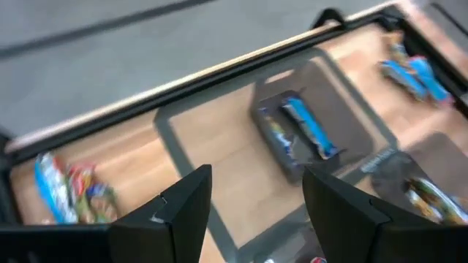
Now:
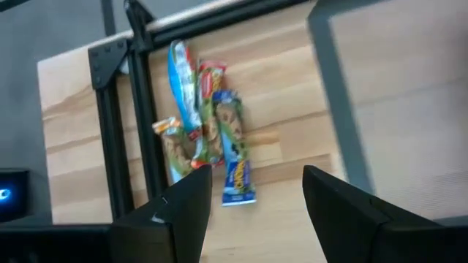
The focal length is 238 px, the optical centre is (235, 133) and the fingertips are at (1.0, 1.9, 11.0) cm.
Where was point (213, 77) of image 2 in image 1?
[84, 176]
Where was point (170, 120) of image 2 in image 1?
[43, 222]
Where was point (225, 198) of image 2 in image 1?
out of view
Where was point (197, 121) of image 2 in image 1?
[73, 217]
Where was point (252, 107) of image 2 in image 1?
[123, 193]
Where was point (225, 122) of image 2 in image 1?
[101, 210]
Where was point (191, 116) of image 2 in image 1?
[66, 214]
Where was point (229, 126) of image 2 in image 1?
[105, 212]
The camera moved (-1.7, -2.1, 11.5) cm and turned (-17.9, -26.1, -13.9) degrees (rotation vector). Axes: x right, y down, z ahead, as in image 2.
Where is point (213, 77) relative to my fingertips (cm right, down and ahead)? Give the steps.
Match in image 1: (84, 176)
Lens distortion: small
With the camera's turn undone = (84, 176) rotated by (17.9, 26.1, 13.9) degrees = (211, 79)
Disparity in x = 211 - 213 = -2 px, too small to triangulate
Depth by eye ~ 28.7 cm
Right of the camera ~ -2.7 cm
Down from the camera ~ -6.9 cm
Offset = (right, down, depth) - fingertips = (-2.7, -6.9, 28.7) - (1.0, 1.9, 11.0) = (-3.7, -8.8, 17.7) cm
Between the fingers? no
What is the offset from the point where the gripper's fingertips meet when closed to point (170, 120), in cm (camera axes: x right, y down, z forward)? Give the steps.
Match in image 1: (43, 222)
Lens distortion: small, but there's too little parallax to triangulate reliably
Depth by eye ~ 29.2 cm
Right of the camera = (x - centre x) * depth / focal length = (170 - 235) * 29.2 / 238 = -8.0 cm
Down from the camera = (y - centre y) * depth / focal length = (120 - 133) * 29.2 / 238 = -1.6 cm
Offset = (right, down, depth) - fingertips = (-8.0, -1.6, 29.2) - (1.0, 1.9, 11.0) = (-9.0, -3.5, 18.2) cm
Between the fingers? no
